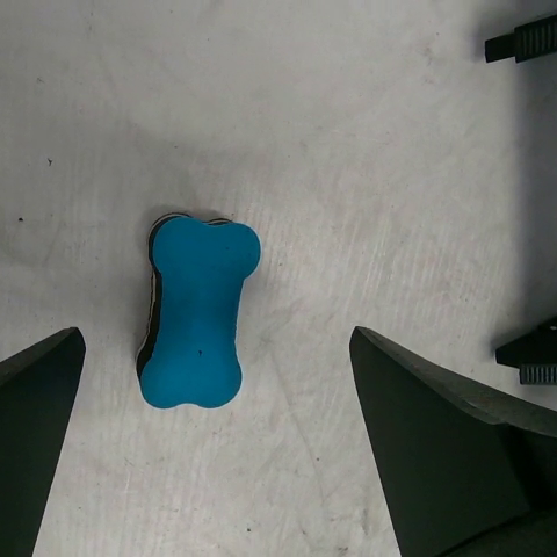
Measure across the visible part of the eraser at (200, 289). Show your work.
Physical size: about 6.8 cm
Endpoints: (189, 404), (207, 220)
Size in the image = sqrt((207 - 189)^2 + (404 - 220)^2) = 185 px
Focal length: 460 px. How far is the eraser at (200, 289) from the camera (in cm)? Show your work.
Distance from the camera = focal length * physical size / size in the image = 460 * 6.8 / 185 = 16.9 cm
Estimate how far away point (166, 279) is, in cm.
15.8
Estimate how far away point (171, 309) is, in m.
0.161
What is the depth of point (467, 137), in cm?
19.5
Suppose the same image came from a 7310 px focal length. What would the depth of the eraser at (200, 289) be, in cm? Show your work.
Distance from the camera = focal length * physical size / size in the image = 7310 * 6.8 / 185 = 268.7 cm
